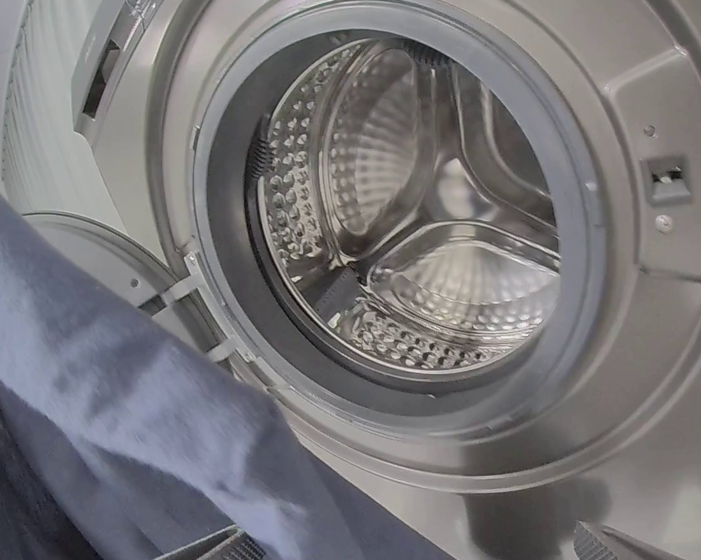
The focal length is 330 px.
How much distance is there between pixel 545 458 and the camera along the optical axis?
0.634 feet

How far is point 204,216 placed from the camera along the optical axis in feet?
0.966

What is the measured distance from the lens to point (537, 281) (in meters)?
0.428

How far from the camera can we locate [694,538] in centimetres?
12.4

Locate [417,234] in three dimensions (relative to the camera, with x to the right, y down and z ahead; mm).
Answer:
(102, -73, 518)

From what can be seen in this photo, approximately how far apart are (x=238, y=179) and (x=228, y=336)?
0.542 feet

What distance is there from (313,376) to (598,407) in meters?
0.254

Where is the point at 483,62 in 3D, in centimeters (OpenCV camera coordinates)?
(5.6, -10.4, 13.6)

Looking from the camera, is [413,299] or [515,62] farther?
[413,299]

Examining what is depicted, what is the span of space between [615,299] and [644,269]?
2.2 cm

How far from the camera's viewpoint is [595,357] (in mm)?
152

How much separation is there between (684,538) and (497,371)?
0.771 ft

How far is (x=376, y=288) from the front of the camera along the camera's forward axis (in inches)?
23.68

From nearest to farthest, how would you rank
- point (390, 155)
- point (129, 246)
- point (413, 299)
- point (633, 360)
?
point (633, 360)
point (129, 246)
point (390, 155)
point (413, 299)

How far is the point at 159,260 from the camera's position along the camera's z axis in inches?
13.31

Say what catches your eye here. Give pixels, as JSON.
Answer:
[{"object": "shirt", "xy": [118, 406]}]

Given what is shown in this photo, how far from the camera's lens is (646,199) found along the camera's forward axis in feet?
0.382

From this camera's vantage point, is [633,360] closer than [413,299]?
Yes
